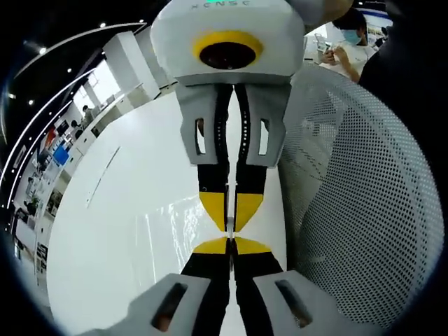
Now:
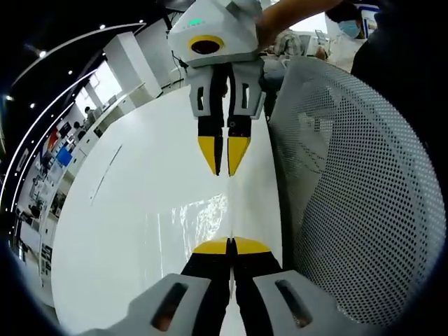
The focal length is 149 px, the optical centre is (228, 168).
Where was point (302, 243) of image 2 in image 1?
[302, 249]
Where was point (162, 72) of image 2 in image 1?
[160, 73]
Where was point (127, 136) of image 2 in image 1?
[125, 138]
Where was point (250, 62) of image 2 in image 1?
moved
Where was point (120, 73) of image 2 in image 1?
[119, 73]
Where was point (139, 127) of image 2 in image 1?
[137, 129]
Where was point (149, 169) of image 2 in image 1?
[147, 172]
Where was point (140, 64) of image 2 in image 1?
[138, 65]
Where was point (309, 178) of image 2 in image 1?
[310, 184]
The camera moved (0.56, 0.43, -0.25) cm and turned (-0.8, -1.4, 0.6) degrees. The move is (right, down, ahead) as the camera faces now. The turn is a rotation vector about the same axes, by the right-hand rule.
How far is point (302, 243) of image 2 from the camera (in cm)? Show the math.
Same point in image 1: (302, 249)
Lens distortion: too large to triangulate
Depth ≈ 16.1 cm
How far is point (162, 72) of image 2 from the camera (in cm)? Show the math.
Same point in image 1: (160, 73)
Lens distortion: too large to triangulate
Depth ≈ 382.8 cm
